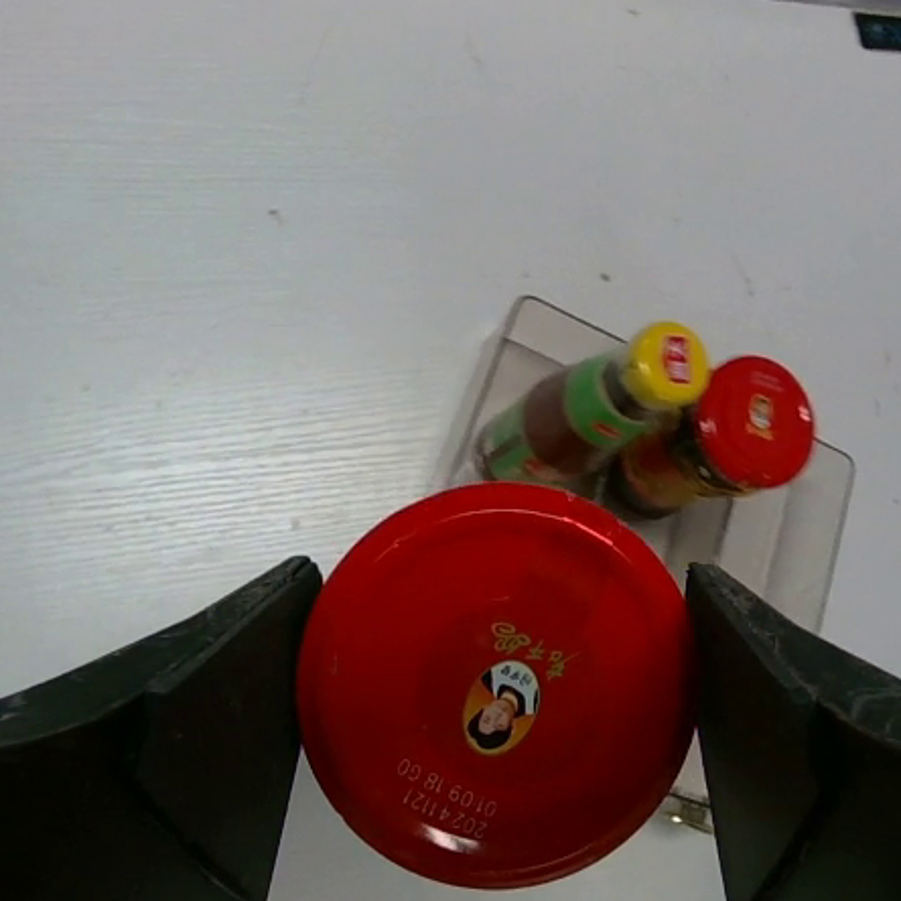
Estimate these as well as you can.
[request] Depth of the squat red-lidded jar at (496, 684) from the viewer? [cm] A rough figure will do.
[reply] 13
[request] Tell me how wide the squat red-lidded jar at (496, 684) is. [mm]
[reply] 62
